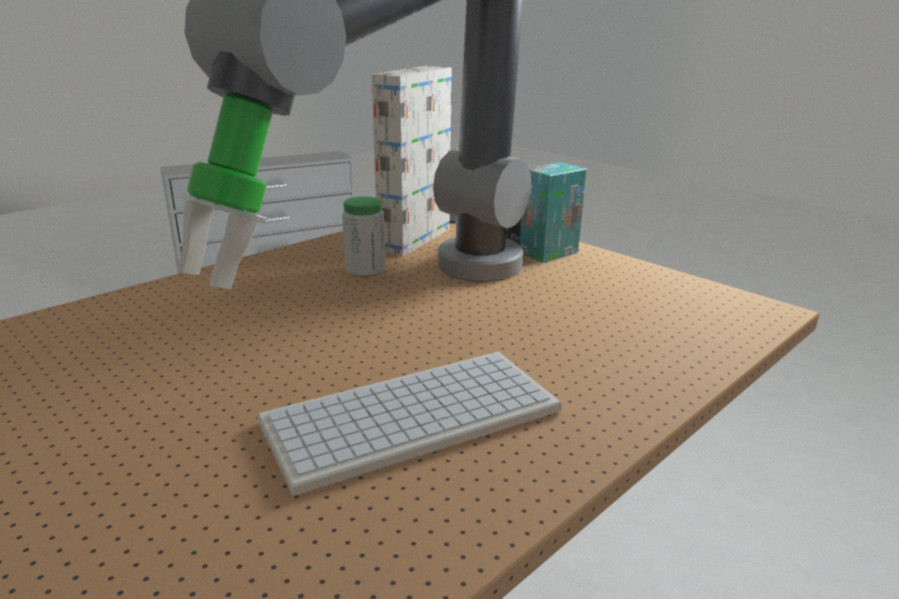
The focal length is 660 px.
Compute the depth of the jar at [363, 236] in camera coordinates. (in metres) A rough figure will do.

~1.05 m

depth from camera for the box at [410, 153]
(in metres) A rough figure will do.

~1.12 m

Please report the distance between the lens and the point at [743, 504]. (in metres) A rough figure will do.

~1.98 m

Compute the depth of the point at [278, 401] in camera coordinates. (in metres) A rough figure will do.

~0.75 m

